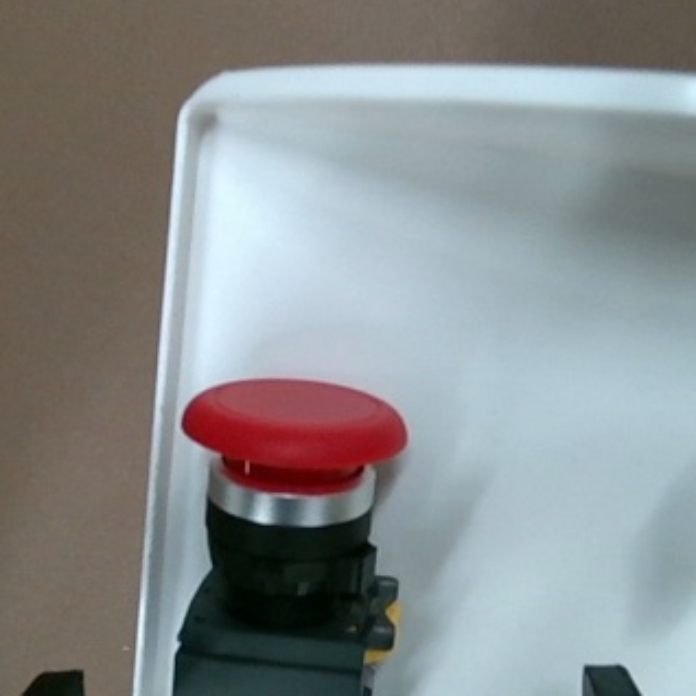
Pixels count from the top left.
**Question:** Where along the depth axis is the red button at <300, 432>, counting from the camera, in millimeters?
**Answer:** approximately 142 millimeters

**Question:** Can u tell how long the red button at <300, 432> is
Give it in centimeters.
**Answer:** approximately 4.0 centimeters

